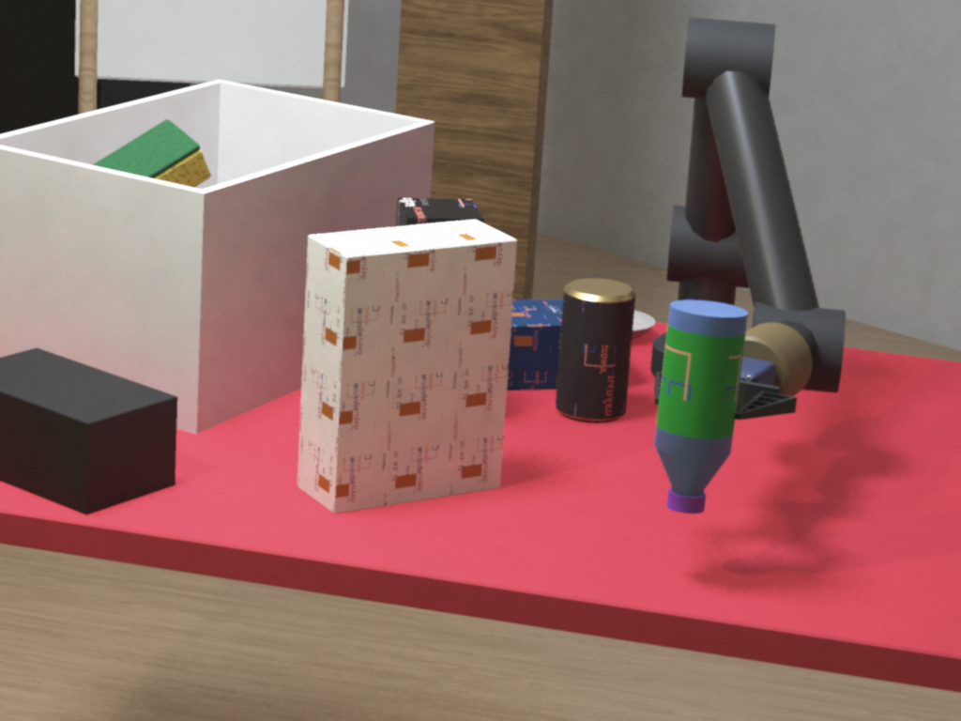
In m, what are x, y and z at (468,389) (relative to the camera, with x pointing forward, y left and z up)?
(2.199, 0.010, -0.024)

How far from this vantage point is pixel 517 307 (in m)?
2.534

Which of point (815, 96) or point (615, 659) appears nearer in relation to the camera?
point (615, 659)

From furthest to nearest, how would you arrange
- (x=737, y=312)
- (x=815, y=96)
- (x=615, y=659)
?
(x=815, y=96), (x=615, y=659), (x=737, y=312)

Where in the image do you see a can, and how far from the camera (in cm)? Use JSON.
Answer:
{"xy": [595, 350], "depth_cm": 239.7}

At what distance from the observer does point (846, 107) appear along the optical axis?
16.462ft

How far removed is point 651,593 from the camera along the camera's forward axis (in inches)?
80.65

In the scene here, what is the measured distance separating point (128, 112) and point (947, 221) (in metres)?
2.657

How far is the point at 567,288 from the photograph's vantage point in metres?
2.408

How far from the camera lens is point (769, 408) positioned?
6.787ft

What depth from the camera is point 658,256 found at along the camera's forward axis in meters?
5.384

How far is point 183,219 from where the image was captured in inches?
89.71

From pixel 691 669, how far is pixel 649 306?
1681mm

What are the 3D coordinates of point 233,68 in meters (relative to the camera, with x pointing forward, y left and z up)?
(4.116, 0.387, 0.457)

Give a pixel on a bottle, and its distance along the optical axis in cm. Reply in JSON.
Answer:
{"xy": [698, 396], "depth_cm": 201.7}

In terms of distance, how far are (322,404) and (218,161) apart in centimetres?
61.5

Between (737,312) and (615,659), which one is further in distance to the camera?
(615,659)

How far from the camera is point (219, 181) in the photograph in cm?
271.7

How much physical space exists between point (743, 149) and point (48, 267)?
634mm
